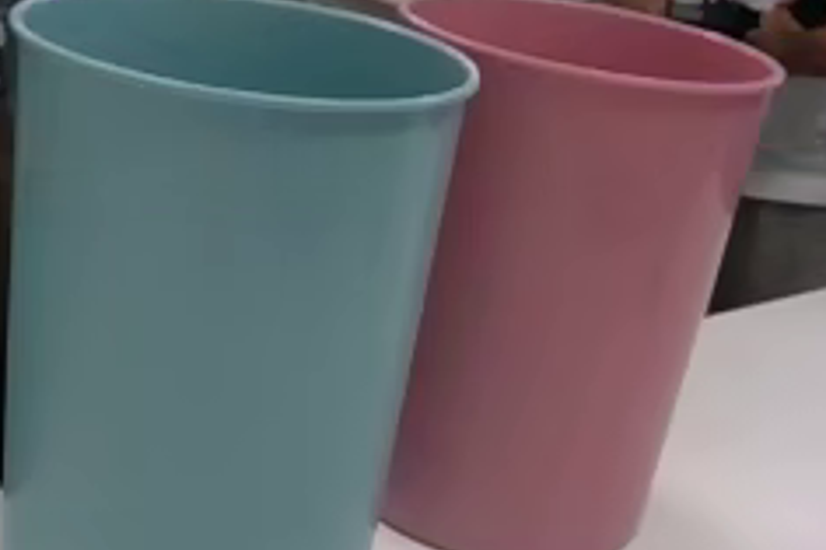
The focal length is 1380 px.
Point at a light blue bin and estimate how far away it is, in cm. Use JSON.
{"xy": [222, 271], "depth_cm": 40.0}
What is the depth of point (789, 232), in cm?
121.6
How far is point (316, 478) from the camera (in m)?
0.453
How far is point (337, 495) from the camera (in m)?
0.466
